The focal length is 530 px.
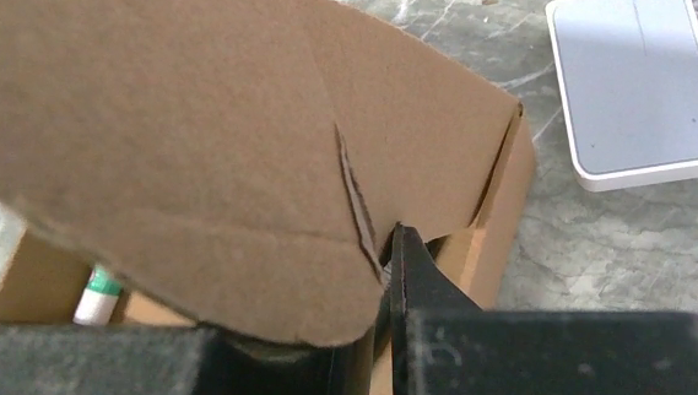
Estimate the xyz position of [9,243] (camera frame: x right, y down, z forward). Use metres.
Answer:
(-0.254, 0.034, 0.430)

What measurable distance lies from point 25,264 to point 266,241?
0.301m

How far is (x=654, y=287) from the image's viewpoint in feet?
0.781

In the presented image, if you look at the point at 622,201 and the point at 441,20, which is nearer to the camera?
the point at 622,201

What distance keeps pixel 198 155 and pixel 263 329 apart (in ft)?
0.073

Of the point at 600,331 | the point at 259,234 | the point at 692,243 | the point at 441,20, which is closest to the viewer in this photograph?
the point at 600,331

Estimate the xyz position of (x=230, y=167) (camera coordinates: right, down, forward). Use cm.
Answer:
(-1.4, -0.4, 6.7)

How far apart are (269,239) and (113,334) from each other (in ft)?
0.117

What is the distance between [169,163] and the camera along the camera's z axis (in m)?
0.060

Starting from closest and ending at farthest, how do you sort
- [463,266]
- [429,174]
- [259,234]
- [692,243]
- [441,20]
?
[259,234], [429,174], [463,266], [692,243], [441,20]

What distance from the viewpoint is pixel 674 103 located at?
23.3 centimetres

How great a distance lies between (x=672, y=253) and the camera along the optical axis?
238 millimetres

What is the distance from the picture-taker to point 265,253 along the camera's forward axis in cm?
7.0

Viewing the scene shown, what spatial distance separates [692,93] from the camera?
23.1 cm

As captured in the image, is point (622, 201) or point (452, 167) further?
point (622, 201)

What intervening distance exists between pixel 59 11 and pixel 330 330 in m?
0.048

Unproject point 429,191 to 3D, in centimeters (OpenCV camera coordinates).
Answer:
(2.5, -0.2, 16.2)

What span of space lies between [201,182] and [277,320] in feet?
0.065

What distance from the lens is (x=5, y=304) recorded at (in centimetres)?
31.4

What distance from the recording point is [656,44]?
0.798 ft

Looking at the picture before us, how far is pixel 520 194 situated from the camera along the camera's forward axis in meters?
0.257

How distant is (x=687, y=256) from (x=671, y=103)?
7.3 cm

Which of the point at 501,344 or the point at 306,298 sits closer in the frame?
the point at 501,344
